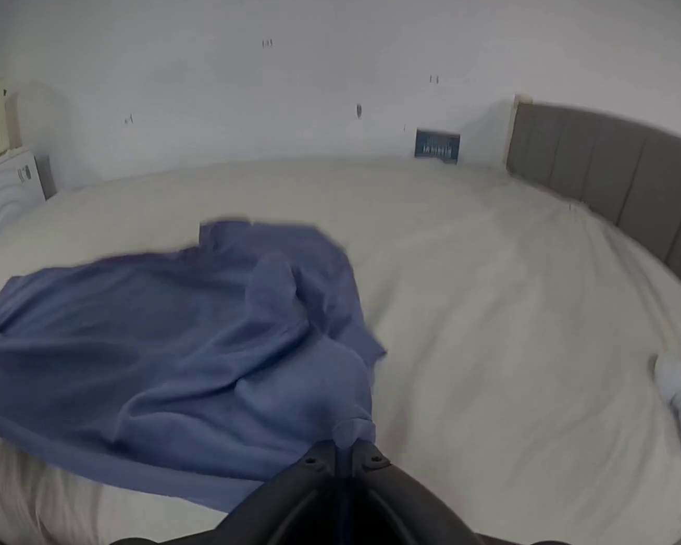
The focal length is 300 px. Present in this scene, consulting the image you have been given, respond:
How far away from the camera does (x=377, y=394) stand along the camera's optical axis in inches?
8.07

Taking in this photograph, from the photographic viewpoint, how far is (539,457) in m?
0.150

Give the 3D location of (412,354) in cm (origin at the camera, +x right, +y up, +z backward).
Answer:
(6.1, -6.8, -23.8)

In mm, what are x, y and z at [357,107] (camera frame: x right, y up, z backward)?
(61, 630, -1027)

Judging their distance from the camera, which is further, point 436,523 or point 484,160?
point 484,160

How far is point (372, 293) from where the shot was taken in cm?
30.6

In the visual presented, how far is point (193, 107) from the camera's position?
0.999 meters

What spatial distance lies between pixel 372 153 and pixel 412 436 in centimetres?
111.4

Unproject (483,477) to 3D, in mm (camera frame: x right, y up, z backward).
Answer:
(95, -130, -145)

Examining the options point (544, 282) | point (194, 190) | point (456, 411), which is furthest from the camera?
point (194, 190)

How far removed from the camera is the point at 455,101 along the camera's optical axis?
3.245 ft

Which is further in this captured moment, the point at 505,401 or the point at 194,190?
the point at 194,190

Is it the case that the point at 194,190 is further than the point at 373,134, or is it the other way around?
the point at 373,134

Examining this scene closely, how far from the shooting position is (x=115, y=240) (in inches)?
17.24

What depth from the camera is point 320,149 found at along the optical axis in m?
1.113

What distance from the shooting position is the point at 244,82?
966 millimetres

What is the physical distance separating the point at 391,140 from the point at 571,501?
1.181 metres

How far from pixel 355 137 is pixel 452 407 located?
1.089m

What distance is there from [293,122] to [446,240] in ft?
2.965

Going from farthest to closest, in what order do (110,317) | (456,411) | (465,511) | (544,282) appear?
(544,282)
(110,317)
(456,411)
(465,511)

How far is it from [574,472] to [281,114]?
1240 millimetres

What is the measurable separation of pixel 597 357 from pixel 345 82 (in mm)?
1123

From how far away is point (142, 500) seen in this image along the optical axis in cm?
12.6
